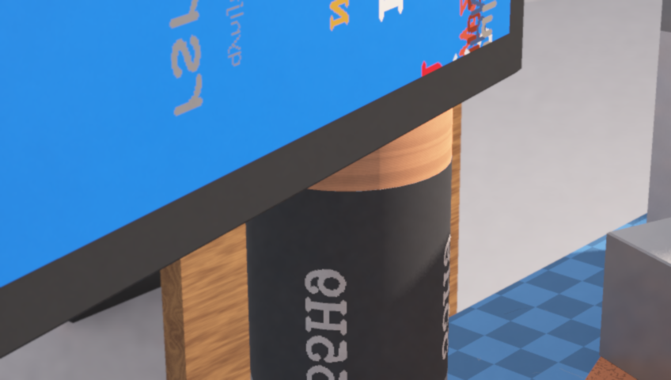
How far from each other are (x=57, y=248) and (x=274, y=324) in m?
0.187

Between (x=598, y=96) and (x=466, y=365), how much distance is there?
112.61 inches

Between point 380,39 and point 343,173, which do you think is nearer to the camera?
point 380,39

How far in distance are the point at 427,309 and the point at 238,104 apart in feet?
0.529

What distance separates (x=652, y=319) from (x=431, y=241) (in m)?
0.121

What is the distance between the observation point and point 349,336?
1.290 feet

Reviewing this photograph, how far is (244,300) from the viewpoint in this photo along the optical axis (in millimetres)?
1694

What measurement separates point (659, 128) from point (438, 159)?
181 millimetres

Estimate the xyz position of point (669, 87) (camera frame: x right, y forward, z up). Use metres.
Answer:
(0.124, 0.536, 0.038)

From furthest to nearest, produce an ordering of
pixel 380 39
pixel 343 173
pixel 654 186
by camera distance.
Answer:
pixel 654 186 → pixel 343 173 → pixel 380 39

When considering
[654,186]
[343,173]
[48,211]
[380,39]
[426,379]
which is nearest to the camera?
[48,211]

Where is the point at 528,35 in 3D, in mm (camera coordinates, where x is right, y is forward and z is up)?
(511, 3833, 409)

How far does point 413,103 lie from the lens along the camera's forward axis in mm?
310

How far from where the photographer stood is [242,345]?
171.0cm

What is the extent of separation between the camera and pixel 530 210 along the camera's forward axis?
2642 millimetres

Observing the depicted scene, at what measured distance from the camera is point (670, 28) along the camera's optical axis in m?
0.529

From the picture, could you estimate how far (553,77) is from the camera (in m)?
3.453

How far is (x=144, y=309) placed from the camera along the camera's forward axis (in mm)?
2261

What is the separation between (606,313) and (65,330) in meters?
1.773

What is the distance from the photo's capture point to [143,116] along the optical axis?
231 millimetres

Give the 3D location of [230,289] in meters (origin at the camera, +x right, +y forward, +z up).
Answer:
(-0.121, 1.672, -0.115)

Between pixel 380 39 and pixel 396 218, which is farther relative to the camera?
pixel 396 218
